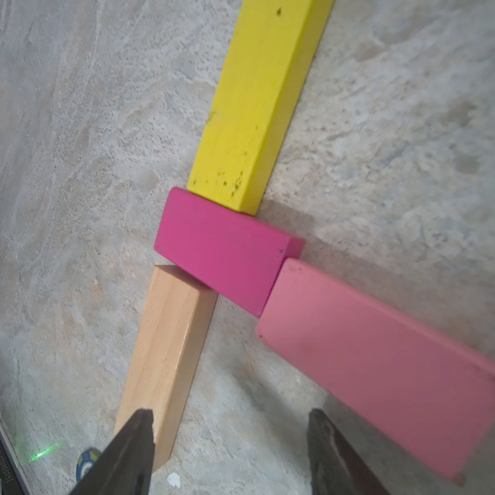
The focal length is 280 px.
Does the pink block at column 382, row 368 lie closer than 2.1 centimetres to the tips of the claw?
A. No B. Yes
A
